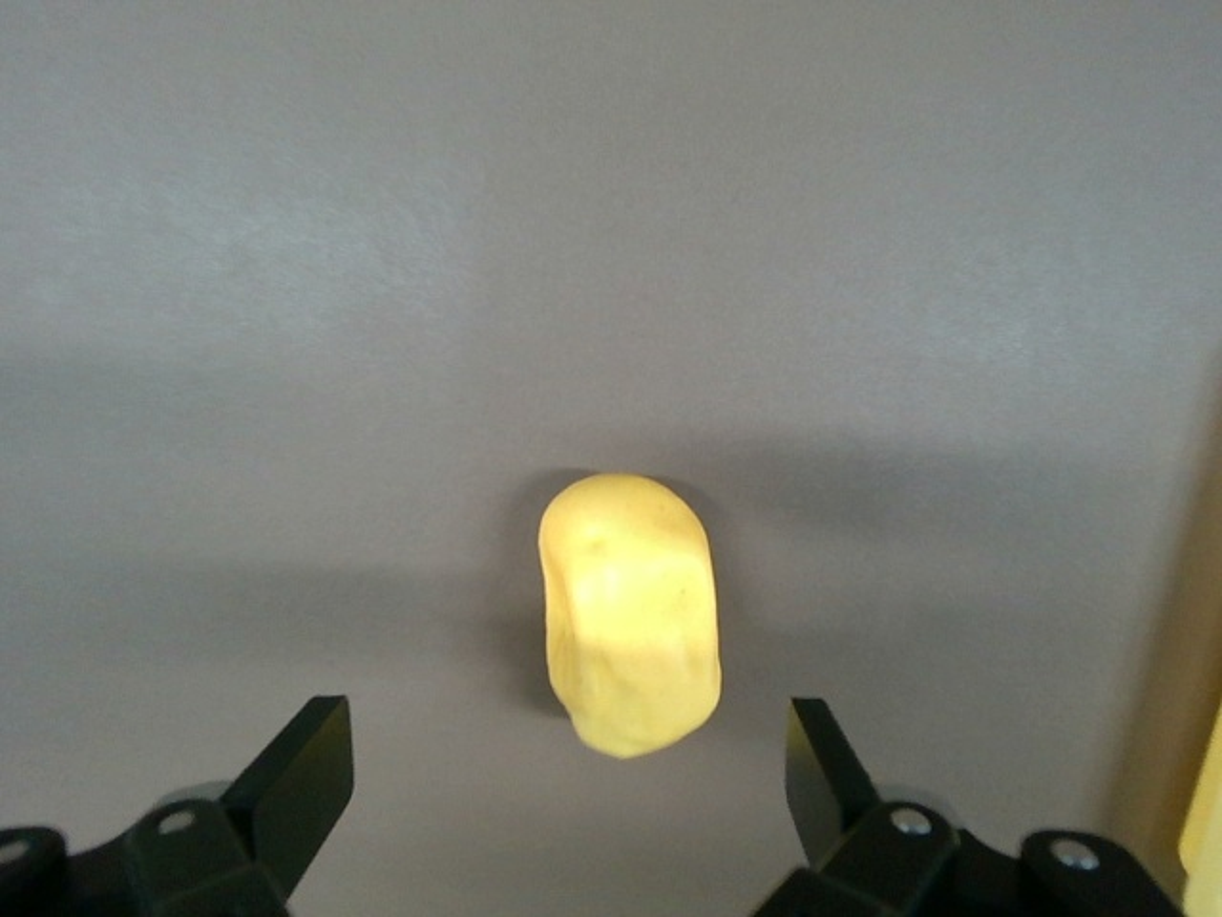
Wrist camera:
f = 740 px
I need the width of the potato. Give it in mm. Use a full sentence. -> Edge to edge, the potato spans 51 millimetres.
The potato, length end to end? Give it in mm. Use a full sentence. -> At full length, the potato measures close to 83 millimetres.
